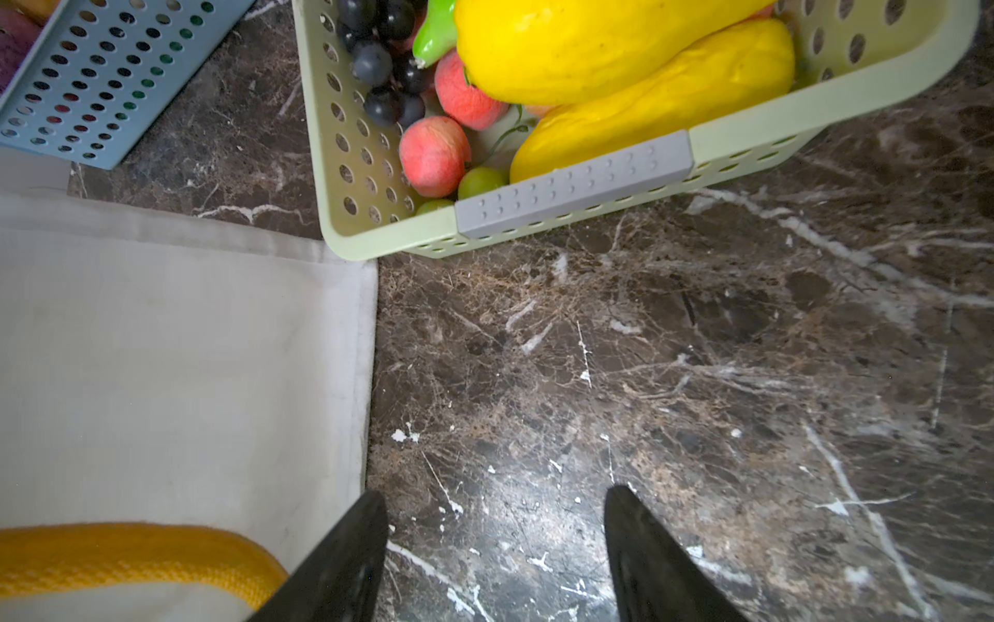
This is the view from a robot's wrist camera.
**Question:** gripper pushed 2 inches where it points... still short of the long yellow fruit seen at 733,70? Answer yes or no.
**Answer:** yes

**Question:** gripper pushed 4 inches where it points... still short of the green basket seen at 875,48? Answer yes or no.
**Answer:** no

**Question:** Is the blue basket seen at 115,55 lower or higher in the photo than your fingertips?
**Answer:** higher

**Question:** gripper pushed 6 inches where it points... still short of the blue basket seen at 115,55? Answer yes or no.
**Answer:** yes

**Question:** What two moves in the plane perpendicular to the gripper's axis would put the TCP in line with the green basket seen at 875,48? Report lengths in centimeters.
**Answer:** right 11.7 / up 10.6

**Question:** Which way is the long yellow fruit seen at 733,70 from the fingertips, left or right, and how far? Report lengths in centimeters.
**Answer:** right 9.1

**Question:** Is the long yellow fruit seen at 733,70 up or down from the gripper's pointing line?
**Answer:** up

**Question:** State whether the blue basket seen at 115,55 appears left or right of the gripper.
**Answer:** left

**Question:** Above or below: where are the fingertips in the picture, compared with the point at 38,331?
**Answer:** below

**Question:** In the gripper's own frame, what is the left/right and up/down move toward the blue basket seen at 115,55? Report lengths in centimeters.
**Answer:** left 30.2 / up 13.1

